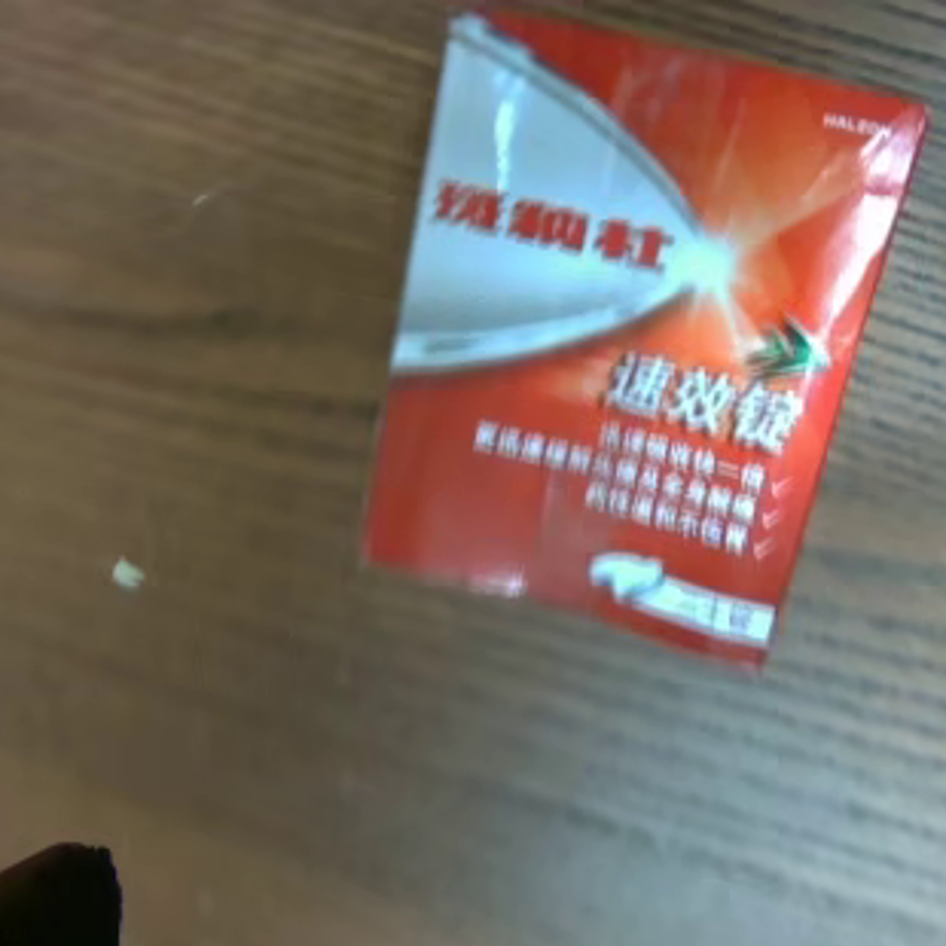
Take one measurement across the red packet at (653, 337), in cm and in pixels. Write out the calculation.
Physical span ~ 7.0 cm
Opposite edges: (405, 272), (842, 387)
Span in the image = sqrt((842 - 405)**2 + (387 - 272)**2) = 452 px
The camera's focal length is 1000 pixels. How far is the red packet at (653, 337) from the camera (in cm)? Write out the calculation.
Distance = focal length * physical span / span in the image = 1000 * 7.0 / 452 = 15.5 cm
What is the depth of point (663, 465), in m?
0.156
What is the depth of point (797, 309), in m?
0.145
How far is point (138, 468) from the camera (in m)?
0.211
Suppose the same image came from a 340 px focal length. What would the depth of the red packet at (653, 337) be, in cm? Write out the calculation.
Distance = focal length * physical span / span in the image = 340 * 7.0 / 452 = 5.3 cm
